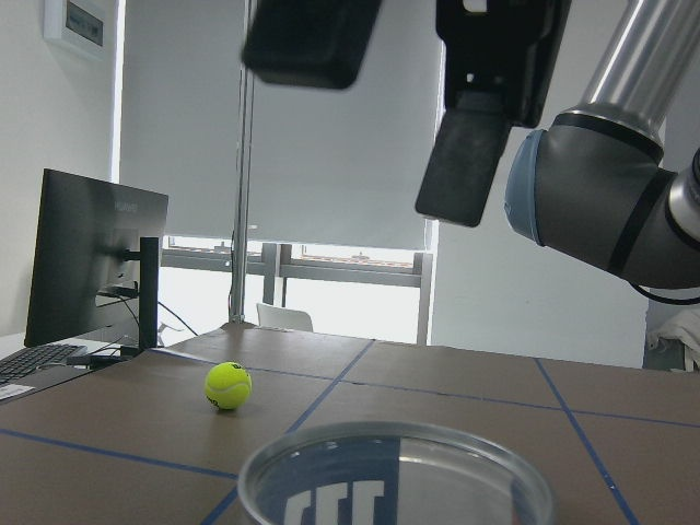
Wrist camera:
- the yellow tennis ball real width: 6.5 cm
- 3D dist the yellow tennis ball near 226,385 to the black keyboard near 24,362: 73.3 cm
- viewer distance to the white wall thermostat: 246.1 cm
